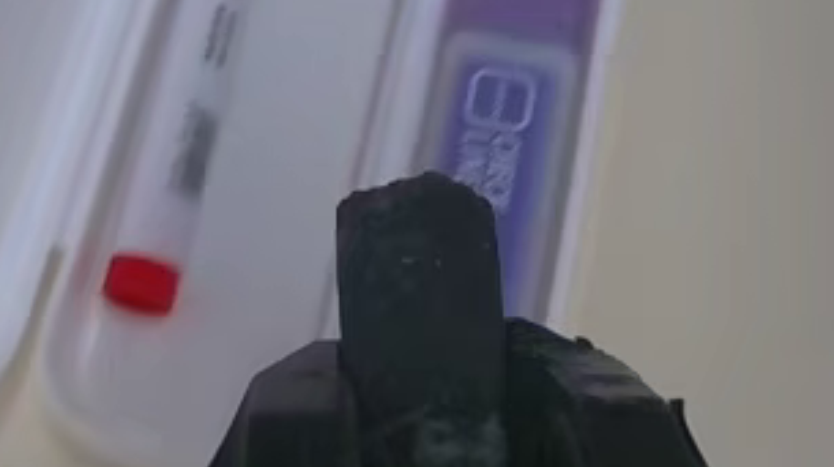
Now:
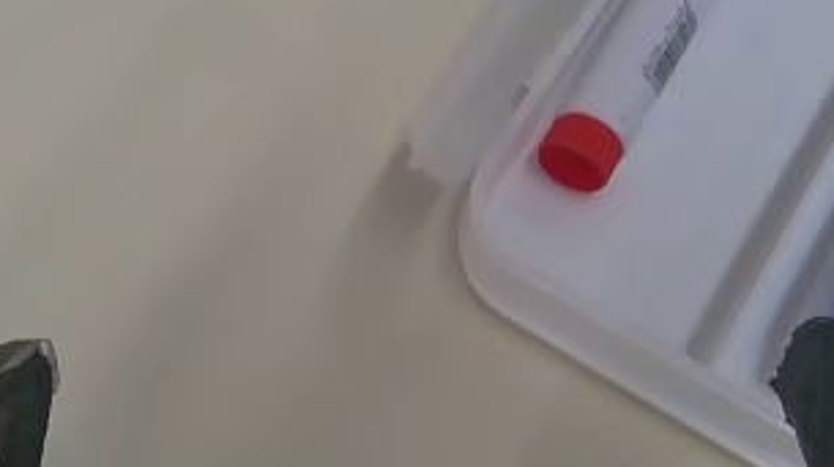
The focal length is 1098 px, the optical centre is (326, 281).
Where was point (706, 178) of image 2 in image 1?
[272, 261]
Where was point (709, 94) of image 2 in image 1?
[253, 175]
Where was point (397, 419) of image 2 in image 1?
out of view
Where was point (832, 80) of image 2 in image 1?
[363, 119]
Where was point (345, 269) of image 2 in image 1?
out of view
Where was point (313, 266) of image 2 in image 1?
out of view
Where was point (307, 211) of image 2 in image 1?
out of view
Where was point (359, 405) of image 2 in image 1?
out of view
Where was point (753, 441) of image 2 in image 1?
out of view
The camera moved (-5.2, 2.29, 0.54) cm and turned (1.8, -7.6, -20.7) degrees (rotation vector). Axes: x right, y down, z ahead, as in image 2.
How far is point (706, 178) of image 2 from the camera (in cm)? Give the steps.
In image 1: (272, 261)
Lens distortion: small
Corrected for the turn = (272, 261) rotated by (-1.8, 7.6, 20.7) degrees = (419, 303)
Shift in x = 419 - 706 = -287 px
Pixels from centre = 419 - 326 = 93 px
Depth = (focal length · move right - pixels from centre · move ahead) / shift = (1098 · (-5.2) - 93 · 0.54) / (-287) = (-5709.6 - 50.22) / (-287) = -5759.82 / (-287) = 20.1 cm
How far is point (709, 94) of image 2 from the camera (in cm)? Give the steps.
In image 1: (253, 175)
Lens distortion: small
Corrected for the turn = (253, 175) rotated by (-1.8, 7.6, 20.7) degrees = (432, 216)
Shift in x = 432 - 709 = -277 px
Pixels from centre = 432 - 326 = 106 px
Depth = (focal length · move right - pixels from centre · move ahead) / shift = (1098 · (-5.2) - 106 · 0.54) / (-277) = (-5709.6 - 57.24) / (-277) = -5766.84 / (-277) = 20.8 cm
